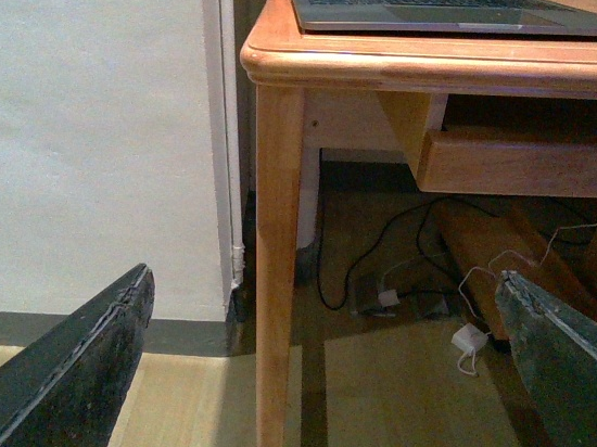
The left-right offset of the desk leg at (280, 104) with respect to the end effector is 13 millimeters to the left.
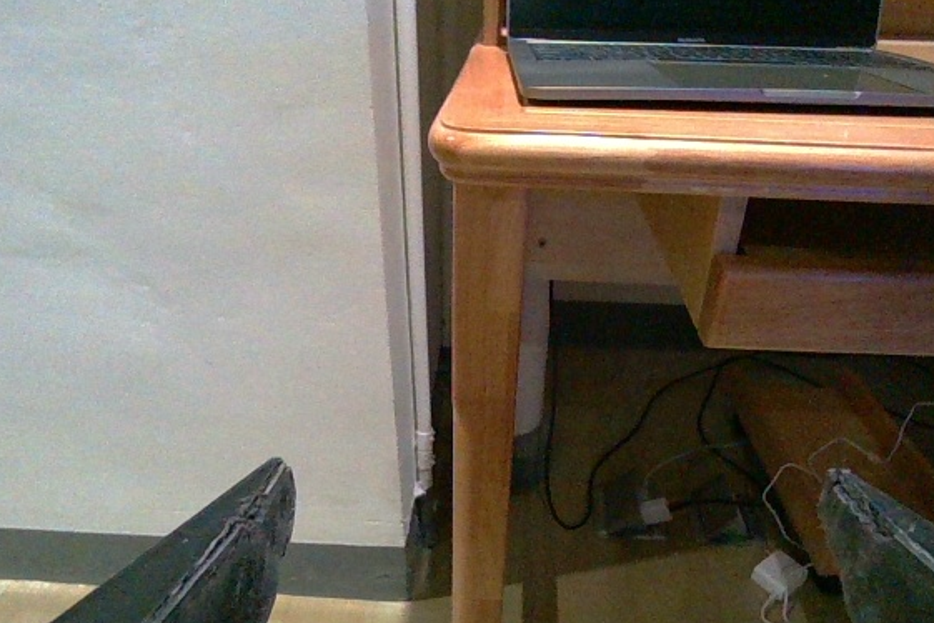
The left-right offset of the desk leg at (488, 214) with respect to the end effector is 13 millimeters to the left.
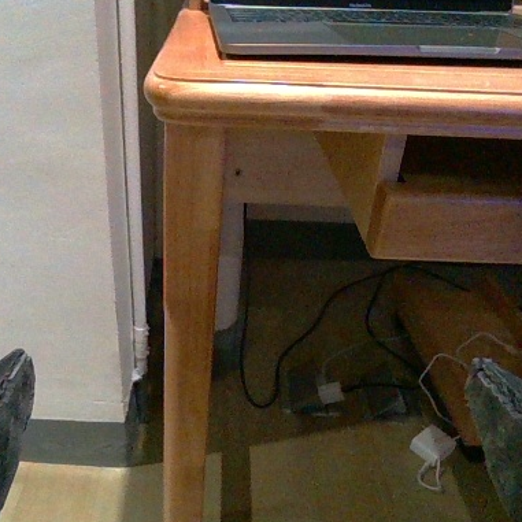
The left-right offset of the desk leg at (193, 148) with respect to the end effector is 13 millimeters to the left.
